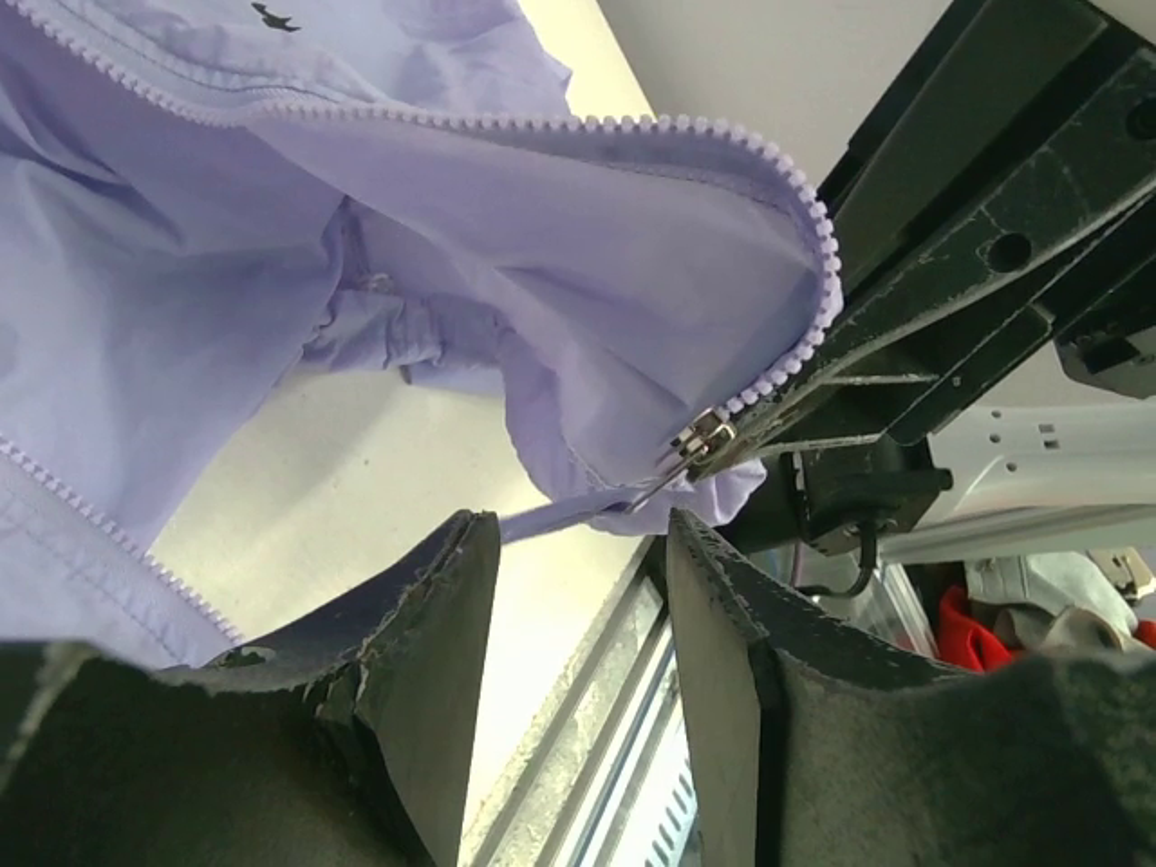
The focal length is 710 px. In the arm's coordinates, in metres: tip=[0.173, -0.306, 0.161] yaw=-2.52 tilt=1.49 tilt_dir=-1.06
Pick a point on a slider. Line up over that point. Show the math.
Slider: pixel (701, 439)
Going straight down, the gripper lands at: (264, 636)
Error right in the image ~ 0.010 m
Error up in the image ~ 0.016 m
Image right, in the arm's axes = (cos(yaw), sin(yaw)) = (cos(-2.52), sin(-2.52)) = (-0.813, -0.582)
Image up, in the arm's axes = (-sin(yaw), cos(yaw)) = (0.582, -0.813)
Move = error right * image right + error up * image up = 0.010 * (-0.813, -0.582) + 0.016 * (0.582, -0.813) = (0.001, -0.019) m
New position = tip + move = (0.173, -0.306) + (0.001, -0.019) = (0.174, -0.325) m
Length of the move = sqrt(0.001**2 + (-0.019)**2) = 0.019 m
Already lined up (within 0.02 m)? 0.019 < 0.02, so yes
